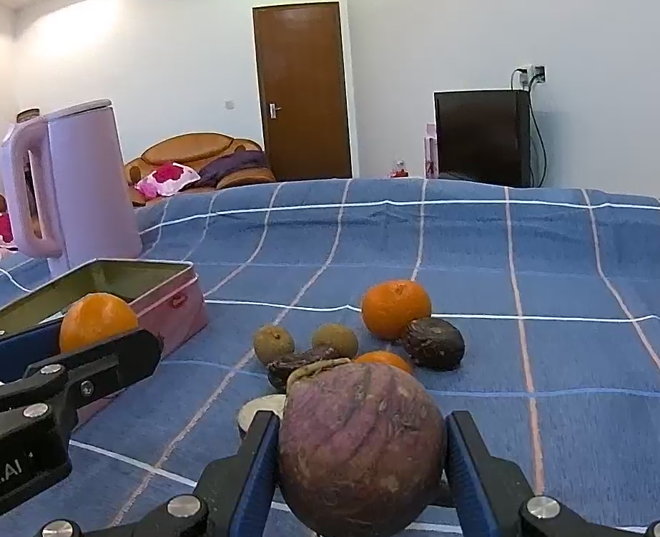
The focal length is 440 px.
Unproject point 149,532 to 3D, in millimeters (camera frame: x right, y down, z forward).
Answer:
(-33, 45, 62)

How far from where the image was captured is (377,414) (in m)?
0.10

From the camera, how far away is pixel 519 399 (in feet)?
0.70

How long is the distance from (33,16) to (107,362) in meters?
5.24

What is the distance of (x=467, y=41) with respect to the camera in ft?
6.51

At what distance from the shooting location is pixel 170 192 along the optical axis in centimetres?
327.9

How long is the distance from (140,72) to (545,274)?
14.752 feet

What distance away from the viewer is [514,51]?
1.61 meters

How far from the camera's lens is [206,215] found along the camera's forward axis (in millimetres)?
550

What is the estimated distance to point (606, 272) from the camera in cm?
35.7

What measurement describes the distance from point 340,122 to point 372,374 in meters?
4.58

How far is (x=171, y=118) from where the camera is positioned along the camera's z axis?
401.8 cm

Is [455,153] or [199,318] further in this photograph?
[455,153]

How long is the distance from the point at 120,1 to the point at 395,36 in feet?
9.46

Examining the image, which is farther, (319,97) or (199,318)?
(319,97)

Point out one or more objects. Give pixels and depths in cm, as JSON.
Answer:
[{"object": "purple fruit", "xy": [359, 452], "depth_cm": 9.0}]

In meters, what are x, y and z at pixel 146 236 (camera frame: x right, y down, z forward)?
(-0.261, -0.049, 0.588)

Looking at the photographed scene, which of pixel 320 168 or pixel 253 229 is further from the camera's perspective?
pixel 320 168
